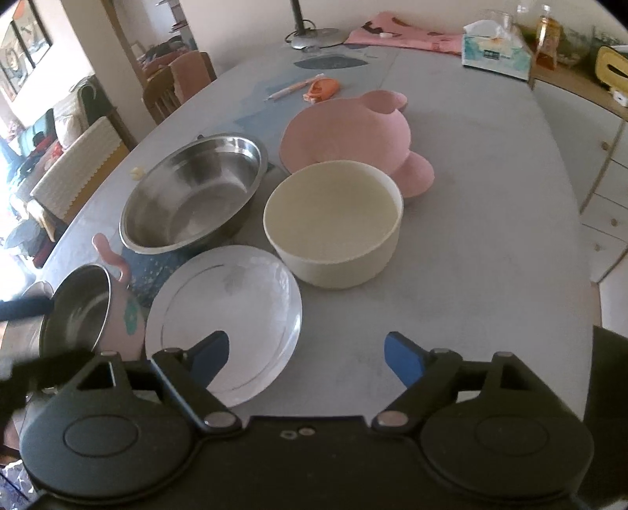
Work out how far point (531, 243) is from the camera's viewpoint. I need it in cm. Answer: 22.9 centimeters
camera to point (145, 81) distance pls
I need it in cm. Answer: 165.1 centimeters
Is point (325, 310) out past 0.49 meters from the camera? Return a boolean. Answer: false
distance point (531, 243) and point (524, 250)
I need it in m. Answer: 0.015 meters
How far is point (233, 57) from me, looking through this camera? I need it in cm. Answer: 100.2 centimeters
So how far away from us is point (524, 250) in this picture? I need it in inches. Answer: 8.9 inches
